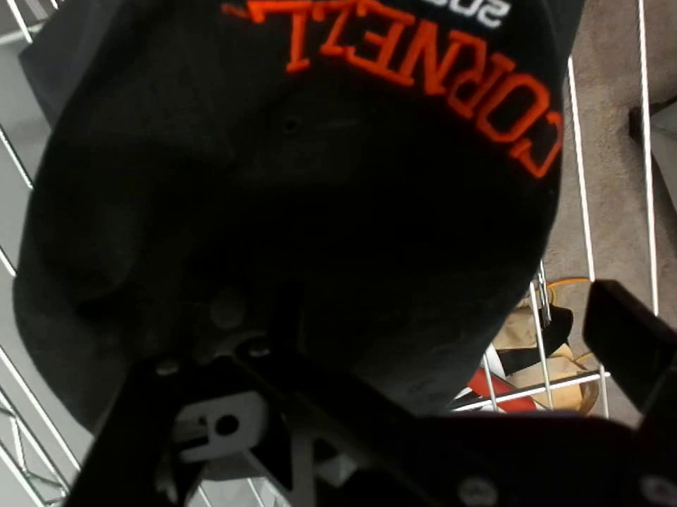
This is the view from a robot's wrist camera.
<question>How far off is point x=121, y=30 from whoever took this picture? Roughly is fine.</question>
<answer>~14 centimeters</answer>
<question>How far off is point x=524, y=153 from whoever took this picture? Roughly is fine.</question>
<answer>~15 centimeters</answer>
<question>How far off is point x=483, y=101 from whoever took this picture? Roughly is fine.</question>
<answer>~15 centimeters</answer>
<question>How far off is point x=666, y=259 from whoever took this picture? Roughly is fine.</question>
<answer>~128 centimeters</answer>
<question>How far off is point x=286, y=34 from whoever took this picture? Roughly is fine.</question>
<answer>~14 centimeters</answer>
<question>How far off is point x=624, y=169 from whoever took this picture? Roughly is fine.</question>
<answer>~120 centimeters</answer>
